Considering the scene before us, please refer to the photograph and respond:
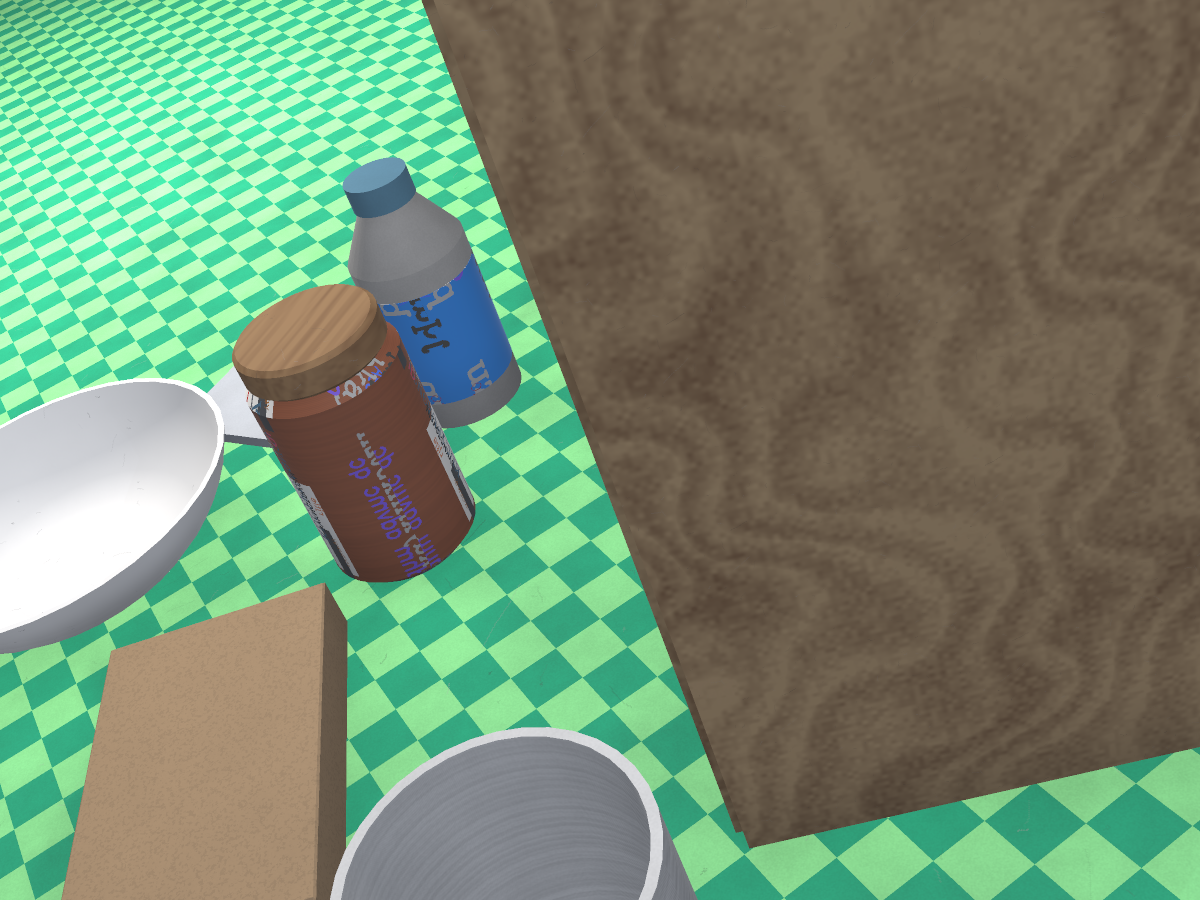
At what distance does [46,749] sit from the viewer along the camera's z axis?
585mm

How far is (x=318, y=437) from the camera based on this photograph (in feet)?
1.792

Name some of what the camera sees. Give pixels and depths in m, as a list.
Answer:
- bottle (430, 293): 0.634 m
- bowl (100, 502): 0.710 m

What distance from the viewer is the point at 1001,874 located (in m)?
0.419

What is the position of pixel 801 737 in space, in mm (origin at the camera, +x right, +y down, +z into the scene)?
(60, 86, 419)

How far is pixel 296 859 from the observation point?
467mm

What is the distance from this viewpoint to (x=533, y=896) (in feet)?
1.326

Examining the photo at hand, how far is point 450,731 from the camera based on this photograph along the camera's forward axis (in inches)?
20.75

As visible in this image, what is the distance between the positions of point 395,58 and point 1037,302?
847 mm

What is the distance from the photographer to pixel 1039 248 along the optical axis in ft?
1.050

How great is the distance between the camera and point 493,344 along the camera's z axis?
667 mm

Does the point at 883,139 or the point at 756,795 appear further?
the point at 756,795

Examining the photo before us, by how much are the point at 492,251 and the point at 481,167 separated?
0.368 feet

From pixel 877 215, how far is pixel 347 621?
350 millimetres

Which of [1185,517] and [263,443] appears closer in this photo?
[1185,517]

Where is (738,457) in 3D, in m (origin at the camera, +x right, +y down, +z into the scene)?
(0.035, 0.002, 0.352)

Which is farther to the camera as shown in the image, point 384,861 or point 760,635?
point 760,635

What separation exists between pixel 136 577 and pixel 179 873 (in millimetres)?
159
